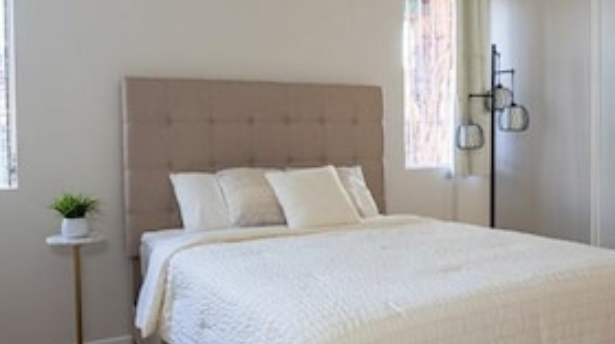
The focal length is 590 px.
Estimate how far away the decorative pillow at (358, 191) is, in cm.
343.9
